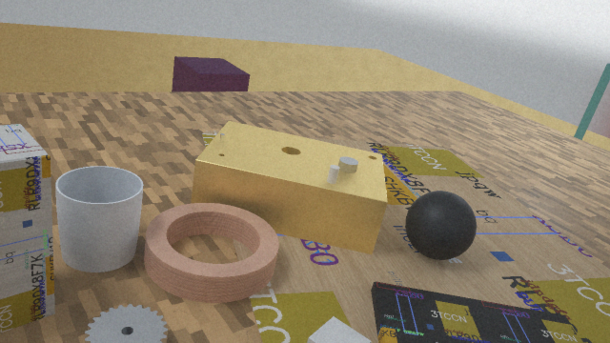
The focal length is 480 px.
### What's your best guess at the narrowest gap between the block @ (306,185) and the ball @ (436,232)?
2.7 cm

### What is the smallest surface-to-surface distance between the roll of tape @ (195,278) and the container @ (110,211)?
0.6 cm

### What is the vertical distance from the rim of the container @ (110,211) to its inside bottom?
5.7 cm

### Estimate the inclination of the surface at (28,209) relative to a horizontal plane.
90°

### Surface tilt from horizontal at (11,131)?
0°

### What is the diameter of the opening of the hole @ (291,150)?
2.1 cm

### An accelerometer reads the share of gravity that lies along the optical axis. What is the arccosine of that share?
66°

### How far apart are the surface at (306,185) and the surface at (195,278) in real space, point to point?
13.6 cm

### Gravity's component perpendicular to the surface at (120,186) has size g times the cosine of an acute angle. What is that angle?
89°

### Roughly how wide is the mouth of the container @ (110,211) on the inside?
5.8 cm

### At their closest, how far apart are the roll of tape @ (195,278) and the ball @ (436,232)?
13.1 cm

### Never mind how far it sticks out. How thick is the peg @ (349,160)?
1.9 cm

